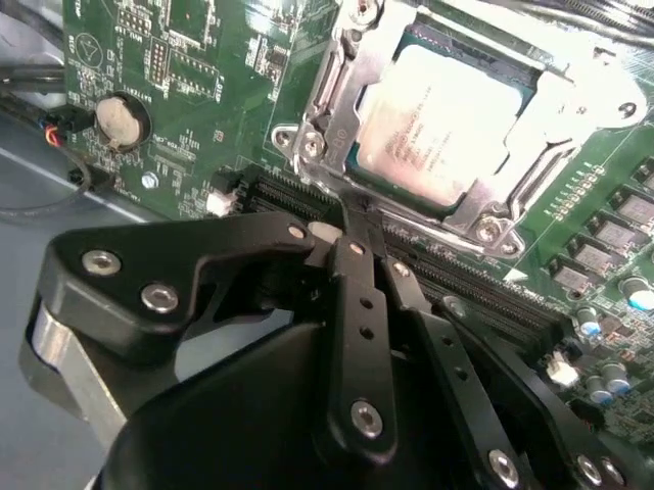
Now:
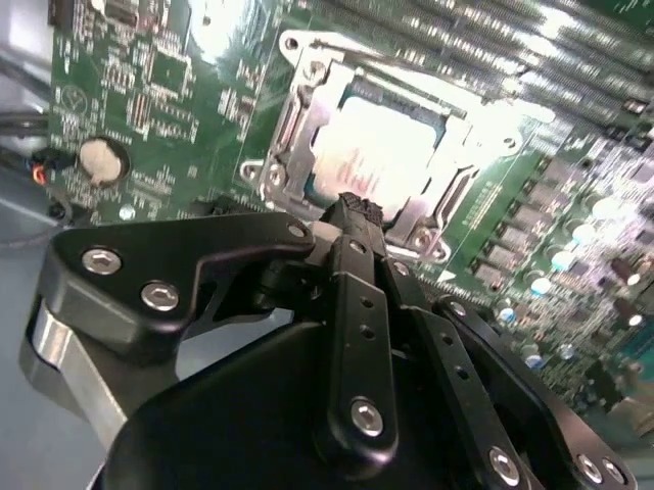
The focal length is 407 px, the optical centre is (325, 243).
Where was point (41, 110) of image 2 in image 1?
[61, 63]
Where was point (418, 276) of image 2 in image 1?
[479, 272]
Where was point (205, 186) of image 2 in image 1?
[233, 153]
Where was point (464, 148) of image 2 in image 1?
[559, 116]
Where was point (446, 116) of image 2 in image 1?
[538, 72]
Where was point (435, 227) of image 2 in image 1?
[507, 216]
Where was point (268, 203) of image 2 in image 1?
[303, 178]
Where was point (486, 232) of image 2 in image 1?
[575, 225]
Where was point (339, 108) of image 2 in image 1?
[394, 60]
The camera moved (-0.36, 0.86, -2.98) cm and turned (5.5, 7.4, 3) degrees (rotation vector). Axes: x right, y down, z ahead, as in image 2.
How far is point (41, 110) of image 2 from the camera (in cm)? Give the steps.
In image 1: (61, 63)
Lens distortion: small
Without the rotation = (61, 63) rotated by (-5.5, -7.4, -3) degrees = (-18, 109)
Shift in x = -18 - 41 = -59 px
Pixels from centre = -18 - 325 = -343 px
Depth = (focal length * move right - pixels from centre * move ahead) / shift = (407 * (-0.36) - (-343) * (-2.98)) / (-59) = (-146.52 - 1022.14) / (-59) = -1168.66 / (-59) = 19.8 cm
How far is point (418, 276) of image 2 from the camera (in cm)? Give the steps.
In image 1: (479, 272)
Lens distortion: small
Without the rotation = (479, 272) rotated by (-5.5, -7.4, -3) degrees = (425, 303)
Shift in y = 303 - 276 = 27 px
Pixels from centre = 303 - 243 = 60 px
Depth = (focal length * move down - pixels from centre * move ahead) / shift = (407 * 0.86 - 60 * (-2.98)) / 27 = (350.02 - (-178.8)) / 27 = 528.82 / 27 = 19.6 cm
